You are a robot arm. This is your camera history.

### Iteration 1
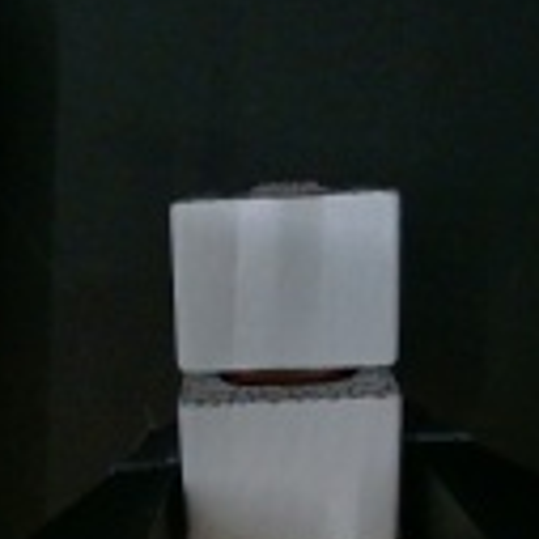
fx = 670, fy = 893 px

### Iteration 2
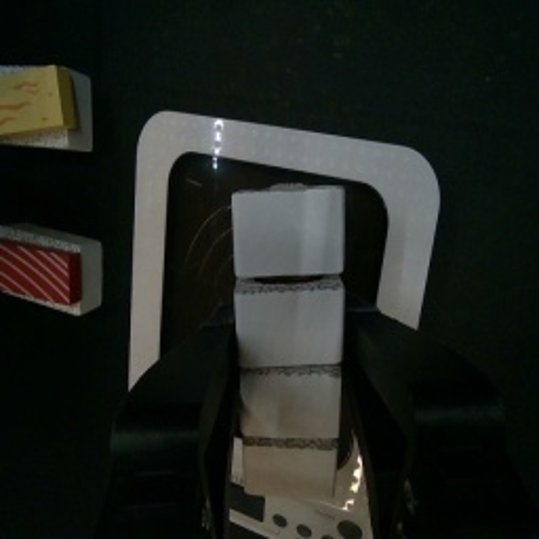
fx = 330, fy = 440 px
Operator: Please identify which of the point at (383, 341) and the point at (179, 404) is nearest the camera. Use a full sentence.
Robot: The nearer to the camera, of the point at (383, 341) and the point at (179, 404), is the point at (179, 404).
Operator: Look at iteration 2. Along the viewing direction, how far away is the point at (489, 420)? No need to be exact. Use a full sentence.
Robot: From where the picture was taken, the point at (489, 420) is about 0.07 meters away.
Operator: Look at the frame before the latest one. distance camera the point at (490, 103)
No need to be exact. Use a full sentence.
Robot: From the look of it, the point at (490, 103) is 0.14 meters from the camera.
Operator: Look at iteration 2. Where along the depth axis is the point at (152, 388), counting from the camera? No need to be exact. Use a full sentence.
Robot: Relative to the camera, the point at (152, 388) sits at a depth of 0.08 meters.
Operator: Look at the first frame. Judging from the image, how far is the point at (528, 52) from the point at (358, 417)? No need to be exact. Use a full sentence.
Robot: The distance of the point at (528, 52) from the point at (358, 417) is about 0.07 meters.
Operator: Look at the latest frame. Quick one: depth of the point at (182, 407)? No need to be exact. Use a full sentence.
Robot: The camera is separated from the point at (182, 407) by 0.07 meters.
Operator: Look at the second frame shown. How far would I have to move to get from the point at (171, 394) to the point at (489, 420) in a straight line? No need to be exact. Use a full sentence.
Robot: The distance of the point at (171, 394) from the point at (489, 420) is about 0.07 meters.
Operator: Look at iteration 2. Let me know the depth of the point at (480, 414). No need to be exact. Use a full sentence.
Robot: From the lens, the point at (480, 414) is about 0.07 meters away.
